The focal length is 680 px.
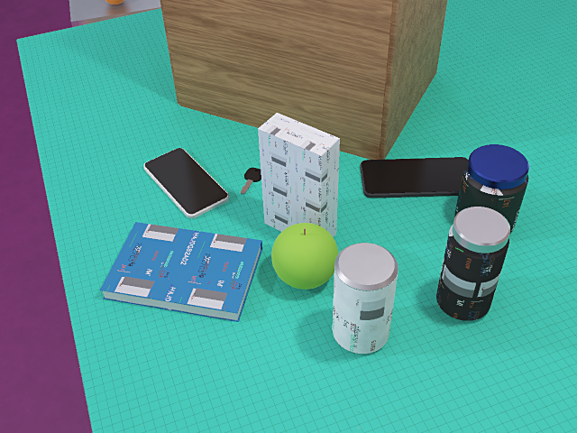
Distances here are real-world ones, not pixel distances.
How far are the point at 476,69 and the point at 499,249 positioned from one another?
54.8 cm

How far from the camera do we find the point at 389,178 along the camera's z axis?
976mm

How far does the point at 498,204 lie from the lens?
844 millimetres

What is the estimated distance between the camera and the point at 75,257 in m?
0.893

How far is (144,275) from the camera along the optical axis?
84.4 centimetres

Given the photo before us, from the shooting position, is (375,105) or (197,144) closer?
(375,105)

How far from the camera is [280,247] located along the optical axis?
0.809 m

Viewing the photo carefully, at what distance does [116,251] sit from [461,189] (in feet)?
1.501

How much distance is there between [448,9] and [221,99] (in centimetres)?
53.3

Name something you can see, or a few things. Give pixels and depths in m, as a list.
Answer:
- jar [494, 181]: 0.825 m
- phone [186, 182]: 0.980 m
- book [184, 271]: 0.848 m
- box [298, 174]: 0.820 m

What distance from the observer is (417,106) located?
43.62 inches

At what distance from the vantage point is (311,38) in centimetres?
92.2

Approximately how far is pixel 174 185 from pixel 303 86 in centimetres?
23.5

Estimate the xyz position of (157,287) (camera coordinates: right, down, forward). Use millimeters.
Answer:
(-161, 87, 830)

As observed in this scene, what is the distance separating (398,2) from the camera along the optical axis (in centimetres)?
83.5

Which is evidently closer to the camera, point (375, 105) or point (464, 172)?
point (464, 172)

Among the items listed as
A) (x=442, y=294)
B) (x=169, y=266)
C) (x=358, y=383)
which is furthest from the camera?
(x=169, y=266)

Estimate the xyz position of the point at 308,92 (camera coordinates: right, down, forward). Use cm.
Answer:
(2.9, -17.9, 98.6)
